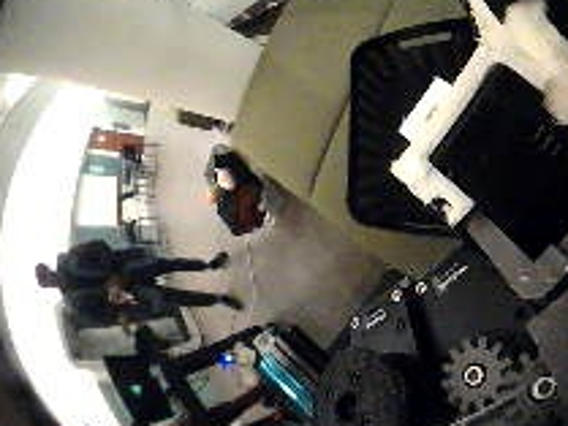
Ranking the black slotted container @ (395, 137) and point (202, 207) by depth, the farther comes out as point (202, 207).
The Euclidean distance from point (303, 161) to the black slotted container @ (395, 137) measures 31 cm.
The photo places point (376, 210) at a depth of 40 cm.
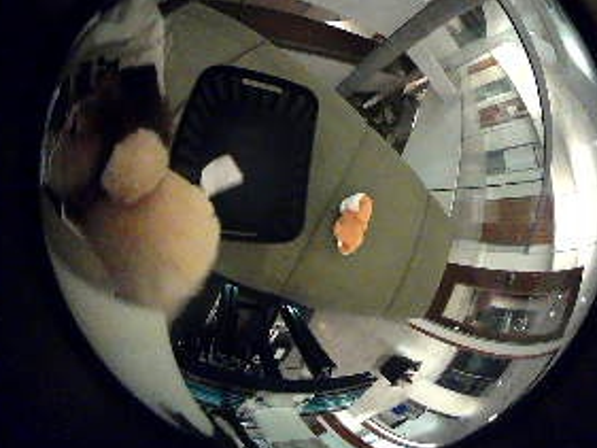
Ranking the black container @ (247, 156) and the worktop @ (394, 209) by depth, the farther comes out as the worktop.
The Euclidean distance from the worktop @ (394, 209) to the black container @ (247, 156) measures 63 cm.
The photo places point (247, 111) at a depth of 39 cm.
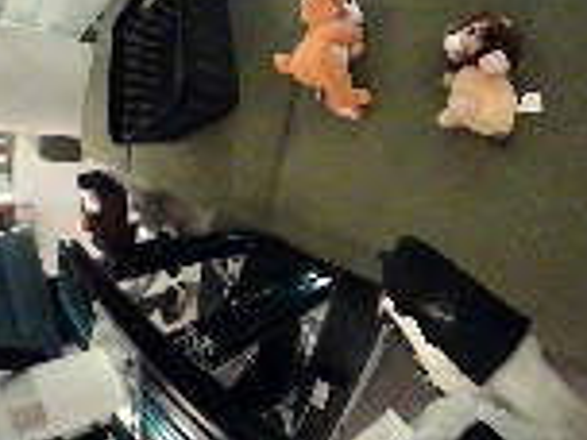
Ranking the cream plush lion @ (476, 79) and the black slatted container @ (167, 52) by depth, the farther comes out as the black slatted container.
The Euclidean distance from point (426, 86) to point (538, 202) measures 22 cm.
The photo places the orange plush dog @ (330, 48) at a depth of 35 cm.
